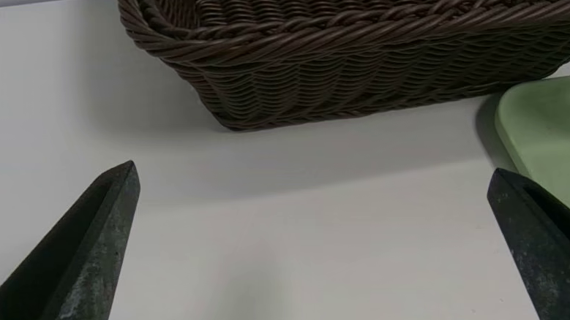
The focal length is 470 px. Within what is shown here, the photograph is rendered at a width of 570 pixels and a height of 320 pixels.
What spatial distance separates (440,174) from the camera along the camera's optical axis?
28.2 cm

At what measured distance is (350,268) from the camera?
245 mm

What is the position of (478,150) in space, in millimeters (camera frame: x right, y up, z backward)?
(119, 6, -293)

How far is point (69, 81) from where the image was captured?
32.7cm

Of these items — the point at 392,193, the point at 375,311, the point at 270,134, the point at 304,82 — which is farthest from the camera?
the point at 270,134

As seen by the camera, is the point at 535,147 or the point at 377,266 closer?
the point at 377,266

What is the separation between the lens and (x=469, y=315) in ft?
0.756

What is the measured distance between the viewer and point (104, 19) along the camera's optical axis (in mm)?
367

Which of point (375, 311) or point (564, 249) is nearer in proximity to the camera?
point (564, 249)

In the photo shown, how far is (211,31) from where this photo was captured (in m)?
0.205

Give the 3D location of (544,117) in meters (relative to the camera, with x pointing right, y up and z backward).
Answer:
(0.164, 0.026, -0.302)

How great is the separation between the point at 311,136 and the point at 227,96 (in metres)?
0.068

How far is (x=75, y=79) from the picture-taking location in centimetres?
32.9

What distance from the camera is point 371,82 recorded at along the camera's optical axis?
273 millimetres

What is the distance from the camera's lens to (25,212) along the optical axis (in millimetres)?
265

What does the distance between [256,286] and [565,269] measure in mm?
171

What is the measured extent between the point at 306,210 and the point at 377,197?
0.042 m

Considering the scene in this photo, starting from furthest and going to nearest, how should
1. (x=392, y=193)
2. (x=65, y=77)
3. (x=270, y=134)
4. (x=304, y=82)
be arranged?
1. (x=65, y=77)
2. (x=270, y=134)
3. (x=392, y=193)
4. (x=304, y=82)

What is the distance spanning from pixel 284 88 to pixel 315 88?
17 millimetres

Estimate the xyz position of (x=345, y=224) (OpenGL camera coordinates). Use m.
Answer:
(0.033, -0.036, -0.261)

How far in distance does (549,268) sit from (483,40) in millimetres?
172

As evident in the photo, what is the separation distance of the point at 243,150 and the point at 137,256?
3.53 inches

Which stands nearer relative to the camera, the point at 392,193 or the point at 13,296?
the point at 13,296
